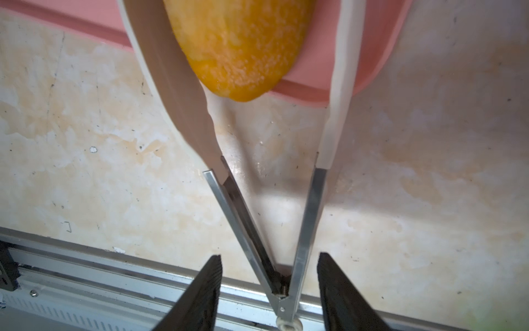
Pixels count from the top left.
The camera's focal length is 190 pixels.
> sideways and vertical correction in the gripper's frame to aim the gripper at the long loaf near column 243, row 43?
0.007 meters left, 0.093 meters up
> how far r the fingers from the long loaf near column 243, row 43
Approx. 0.095 meters
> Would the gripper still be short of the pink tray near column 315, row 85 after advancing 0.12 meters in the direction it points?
No
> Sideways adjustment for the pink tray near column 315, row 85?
0.029 meters right
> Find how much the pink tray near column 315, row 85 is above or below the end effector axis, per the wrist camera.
0.076 meters up
